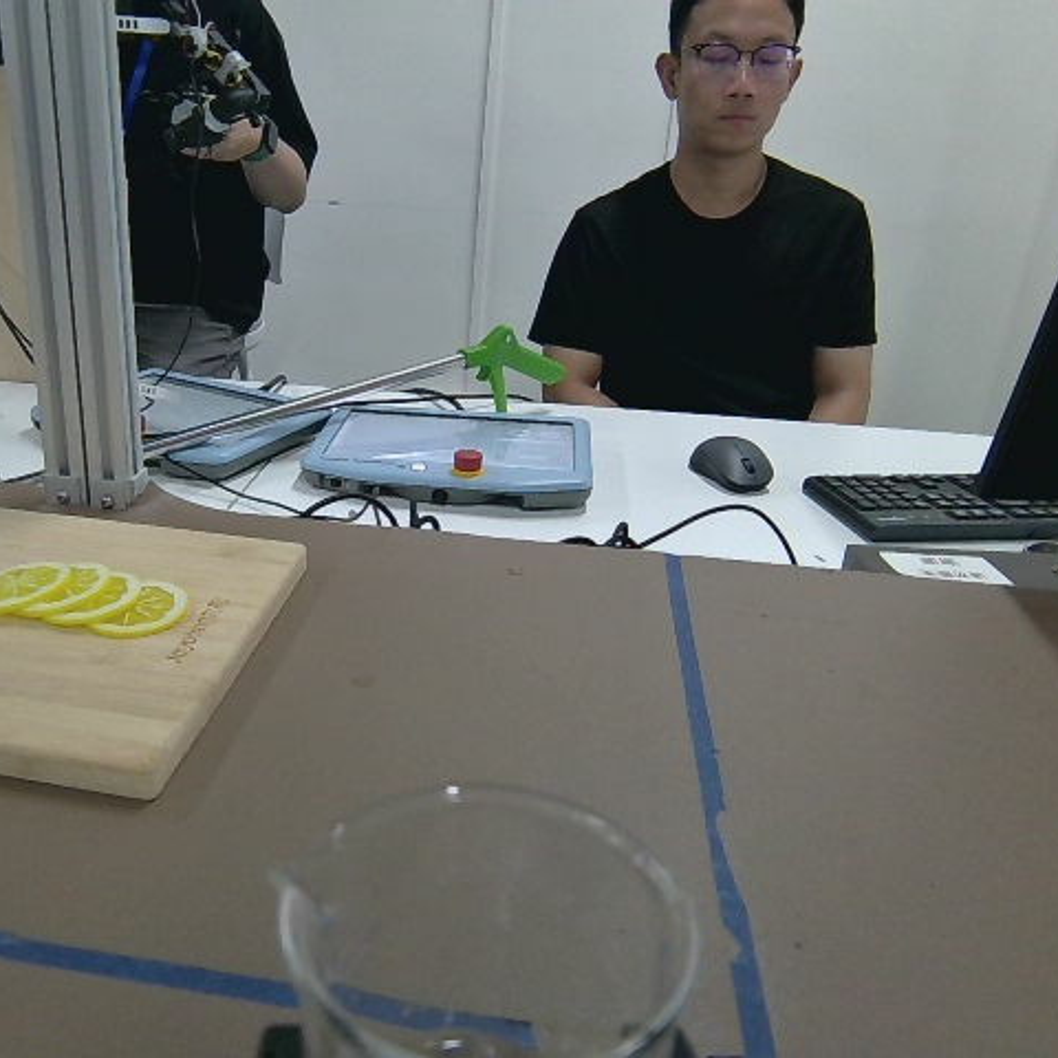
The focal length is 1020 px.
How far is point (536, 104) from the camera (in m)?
2.358
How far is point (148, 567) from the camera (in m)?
0.605
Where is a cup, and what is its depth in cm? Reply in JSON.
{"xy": [461, 920], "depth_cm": 16.1}
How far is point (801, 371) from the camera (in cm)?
154.1
